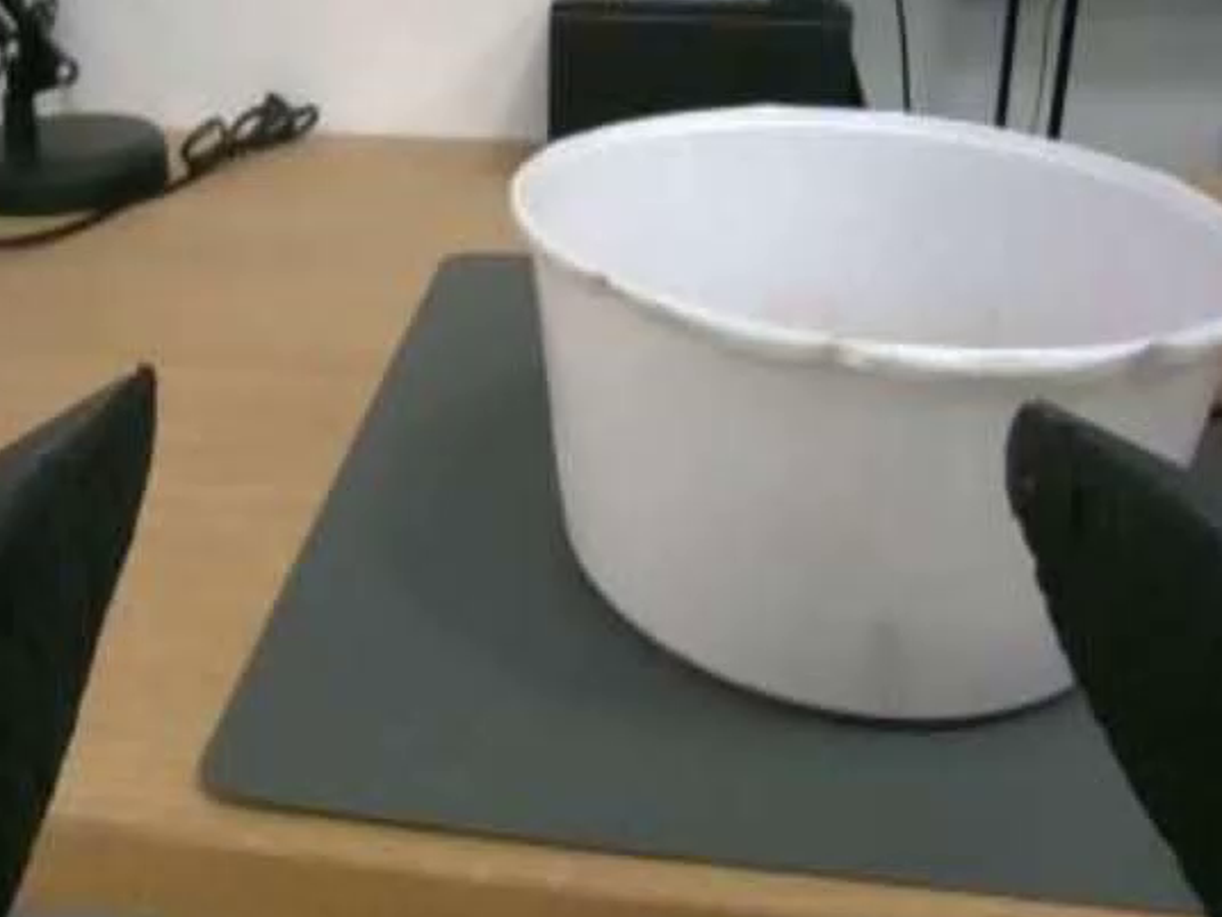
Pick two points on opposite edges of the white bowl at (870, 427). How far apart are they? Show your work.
Physical size ≈ 21.4 cm
Edges: (831, 708), (915, 118)
Apparent size = sqrt((915 - 831)^2 + (708 - 118)^2) = 596 px
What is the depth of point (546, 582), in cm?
37.9
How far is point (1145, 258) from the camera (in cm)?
36.8
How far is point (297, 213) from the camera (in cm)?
73.6
